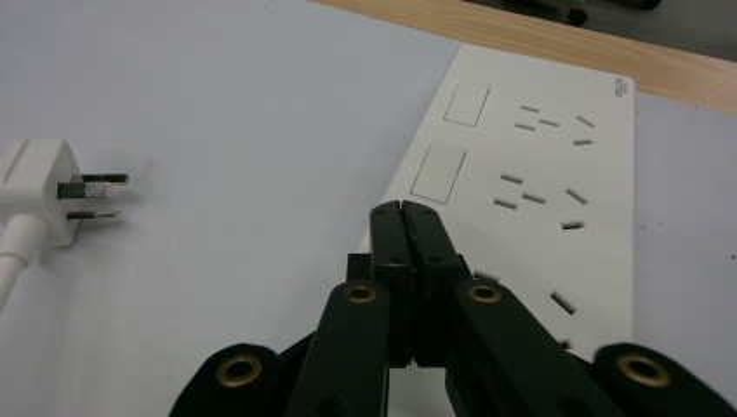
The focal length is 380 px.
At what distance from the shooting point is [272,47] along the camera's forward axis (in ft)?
0.808

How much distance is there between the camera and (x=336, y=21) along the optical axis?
0.265 meters

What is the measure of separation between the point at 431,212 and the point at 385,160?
0.292ft

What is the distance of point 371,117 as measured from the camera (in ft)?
0.664

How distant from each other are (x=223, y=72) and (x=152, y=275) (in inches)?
5.44

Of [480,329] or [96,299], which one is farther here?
[96,299]

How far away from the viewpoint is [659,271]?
14.5 centimetres

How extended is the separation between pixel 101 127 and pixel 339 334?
0.210 metres

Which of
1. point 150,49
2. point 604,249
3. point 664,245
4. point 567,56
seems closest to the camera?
point 604,249

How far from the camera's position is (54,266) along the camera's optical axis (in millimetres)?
152

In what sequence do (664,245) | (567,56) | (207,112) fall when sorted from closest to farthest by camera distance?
(664,245), (207,112), (567,56)

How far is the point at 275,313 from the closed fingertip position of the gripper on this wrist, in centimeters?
5.9

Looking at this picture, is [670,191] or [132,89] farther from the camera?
[132,89]

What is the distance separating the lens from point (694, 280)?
14.3 centimetres

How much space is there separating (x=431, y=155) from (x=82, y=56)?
0.247 m

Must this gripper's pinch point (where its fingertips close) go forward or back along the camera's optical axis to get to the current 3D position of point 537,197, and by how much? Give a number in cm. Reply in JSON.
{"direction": "forward", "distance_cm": 2.5}

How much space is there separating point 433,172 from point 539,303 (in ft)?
0.193

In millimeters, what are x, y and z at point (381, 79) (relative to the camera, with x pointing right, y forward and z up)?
(8, 223, 76)

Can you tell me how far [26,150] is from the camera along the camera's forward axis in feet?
0.472

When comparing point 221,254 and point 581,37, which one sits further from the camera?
point 581,37

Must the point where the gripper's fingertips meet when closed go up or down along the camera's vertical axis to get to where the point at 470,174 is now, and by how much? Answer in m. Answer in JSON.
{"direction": "up", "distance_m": 0.019}

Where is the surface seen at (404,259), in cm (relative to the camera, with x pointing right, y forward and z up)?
(0.8, 7.8, -1.1)

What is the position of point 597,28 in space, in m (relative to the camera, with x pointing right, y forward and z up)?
(0.881, 1.441, 0.691)

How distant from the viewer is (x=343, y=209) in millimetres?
166

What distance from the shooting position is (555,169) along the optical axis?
14.5cm

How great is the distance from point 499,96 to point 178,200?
15.4 centimetres

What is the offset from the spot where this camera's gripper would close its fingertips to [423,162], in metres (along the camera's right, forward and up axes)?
(0.013, 0.036, 0.024)
